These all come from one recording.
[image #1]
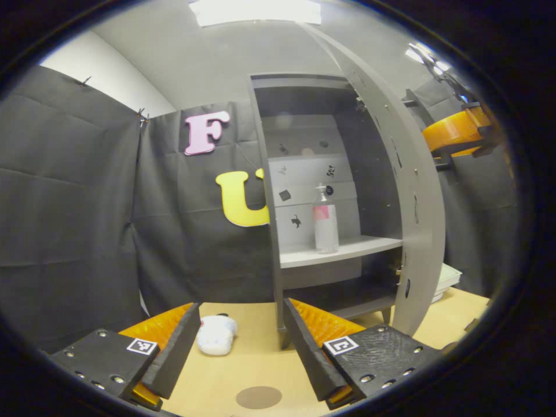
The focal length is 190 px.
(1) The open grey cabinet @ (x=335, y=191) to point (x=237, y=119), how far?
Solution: 795mm
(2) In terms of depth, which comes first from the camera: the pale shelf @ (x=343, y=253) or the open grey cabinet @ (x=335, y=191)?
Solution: the pale shelf
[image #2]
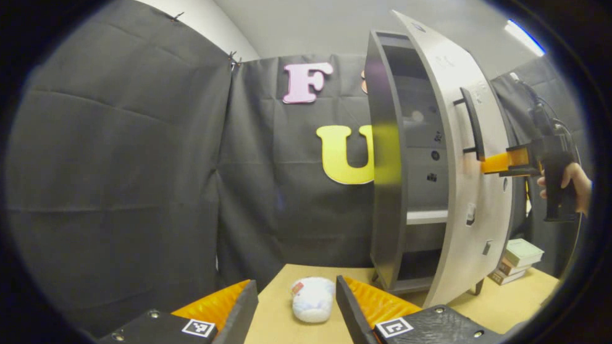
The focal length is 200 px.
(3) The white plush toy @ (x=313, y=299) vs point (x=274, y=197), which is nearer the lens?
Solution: the white plush toy @ (x=313, y=299)
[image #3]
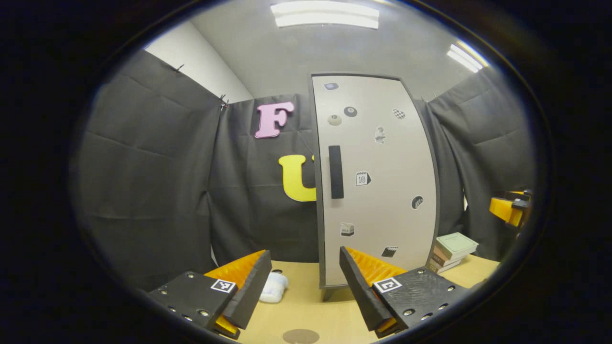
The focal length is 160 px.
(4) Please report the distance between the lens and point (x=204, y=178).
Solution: 894mm
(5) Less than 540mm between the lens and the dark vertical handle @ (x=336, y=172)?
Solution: yes
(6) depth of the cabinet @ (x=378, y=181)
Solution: 390mm
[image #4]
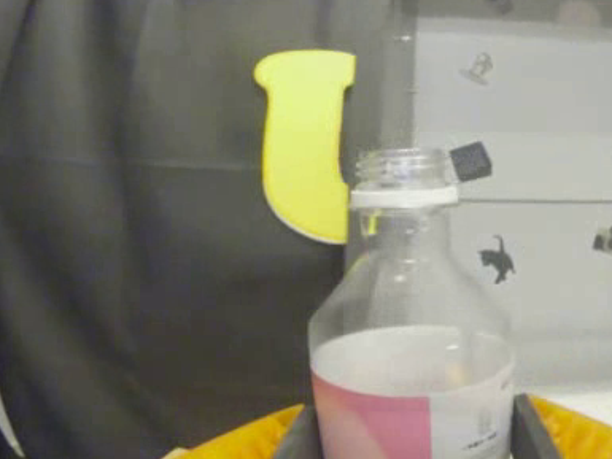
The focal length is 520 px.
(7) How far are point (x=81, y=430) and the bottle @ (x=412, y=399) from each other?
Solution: 1001mm
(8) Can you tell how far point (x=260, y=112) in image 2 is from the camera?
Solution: 1038mm
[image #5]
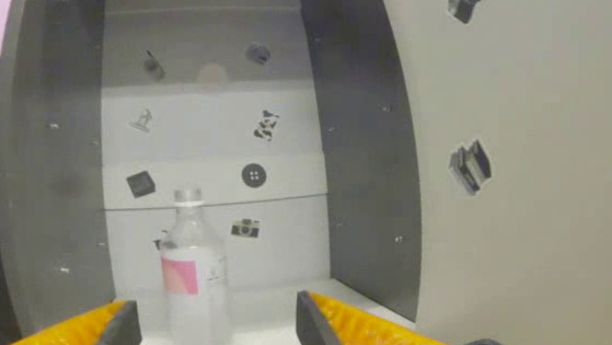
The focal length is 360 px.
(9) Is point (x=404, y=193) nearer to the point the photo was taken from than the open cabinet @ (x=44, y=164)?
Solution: no
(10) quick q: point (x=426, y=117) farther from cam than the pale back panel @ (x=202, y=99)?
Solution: no
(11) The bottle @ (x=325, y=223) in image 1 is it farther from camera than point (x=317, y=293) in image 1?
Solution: no
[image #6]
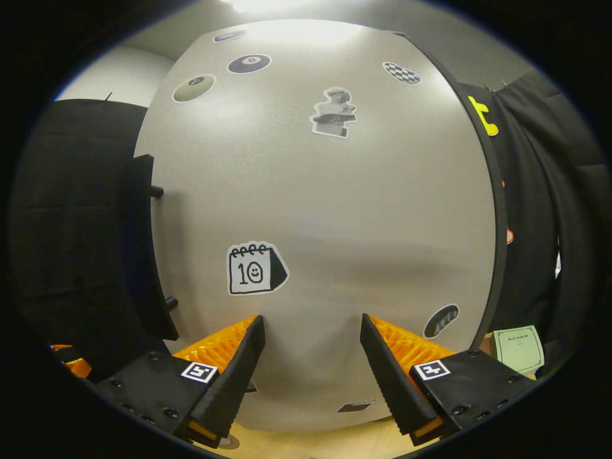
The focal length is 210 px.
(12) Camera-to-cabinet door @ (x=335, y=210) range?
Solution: 144mm
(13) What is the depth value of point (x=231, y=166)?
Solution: 141mm
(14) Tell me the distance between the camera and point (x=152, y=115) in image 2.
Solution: 588mm
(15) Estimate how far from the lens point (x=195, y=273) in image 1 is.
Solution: 867mm
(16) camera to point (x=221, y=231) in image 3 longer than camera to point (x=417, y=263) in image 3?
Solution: yes
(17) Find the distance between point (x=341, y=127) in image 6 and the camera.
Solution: 144mm
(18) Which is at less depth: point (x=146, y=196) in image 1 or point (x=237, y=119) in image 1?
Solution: point (x=146, y=196) in image 1
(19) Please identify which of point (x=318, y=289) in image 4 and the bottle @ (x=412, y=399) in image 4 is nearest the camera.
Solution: the bottle @ (x=412, y=399) in image 4
